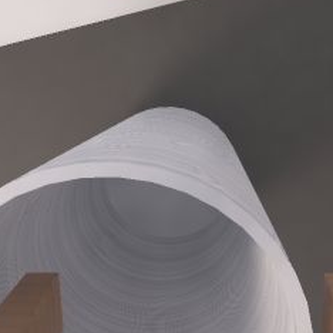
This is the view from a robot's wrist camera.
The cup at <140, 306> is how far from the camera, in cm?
17.9cm
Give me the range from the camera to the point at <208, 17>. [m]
0.184m
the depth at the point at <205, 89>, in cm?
19.4cm
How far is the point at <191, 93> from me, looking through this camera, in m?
0.196m
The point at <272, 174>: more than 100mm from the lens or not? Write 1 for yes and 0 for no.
1
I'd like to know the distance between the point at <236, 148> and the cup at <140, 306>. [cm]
7.2cm
